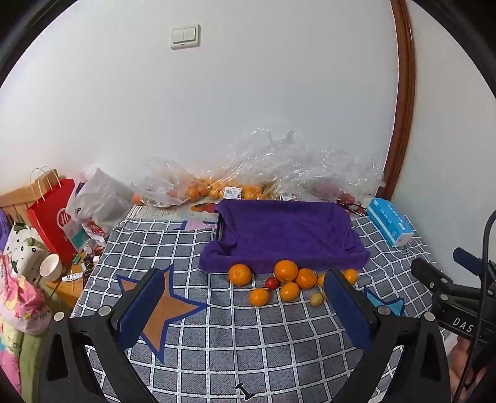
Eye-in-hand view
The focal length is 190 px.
Q: Which sits further from the lens, the big orange @ (x=240, y=273) or the purple towel @ (x=262, y=232)?
[A] the purple towel
[B] the big orange
A: [A] the purple towel
Q: Camera distance of the small red fruit?
[A] 758 mm
[B] 1158 mm
[C] 496 mm
[D] 325 mm
A: [D] 325 mm
Q: Tell me the width of the big orange @ (x=240, y=273) in the real world.
[A] 12 mm
[B] 41 mm
[C] 76 mm
[D] 22 mm
A: [B] 41 mm
Q: Could you work out the distance between the purple towel @ (x=262, y=232) and the big orange @ (x=240, y=273)?
[A] 147 mm
[B] 72 mm
A: [A] 147 mm
